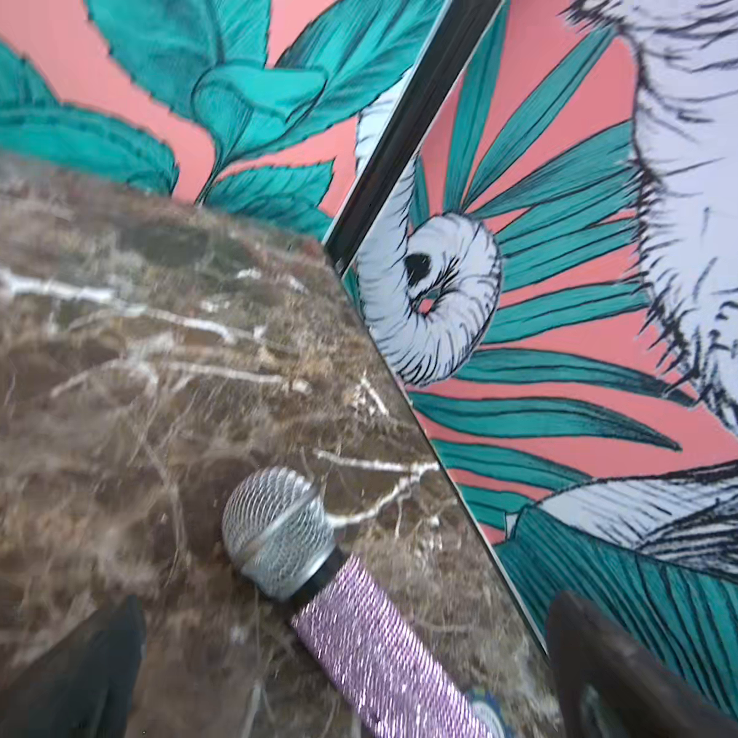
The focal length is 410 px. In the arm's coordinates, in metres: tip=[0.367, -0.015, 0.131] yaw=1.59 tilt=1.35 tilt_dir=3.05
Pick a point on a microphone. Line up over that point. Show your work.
Microphone: at (329, 595)
Where the gripper would land: (200, 732)
Offset right in the picture: about 0.037 m
Offset up in the picture: about 0.042 m
Picture right, in the arm's axes = (cos(yaw), sin(yaw)) = (cos(1.59), sin(1.59)) = (-0.019, 1.000)
Picture up, in the arm's axes = (-sin(yaw), cos(yaw)) = (-1.000, -0.019)
Move = offset right * picture right + offset up * picture up = 0.037 * (-0.019, 1.000) + 0.042 * (-1.000, -0.019) = (-0.043, 0.036) m
Goal = tip + move = (0.367, -0.015) + (-0.043, 0.036) = (0.324, 0.021) m
Distance to move = sqrt((-0.043)^2 + 0.036^2) = 0.056 m
Lined up before the move (within 0.02 m)? 0.056 >= 0.02, so no
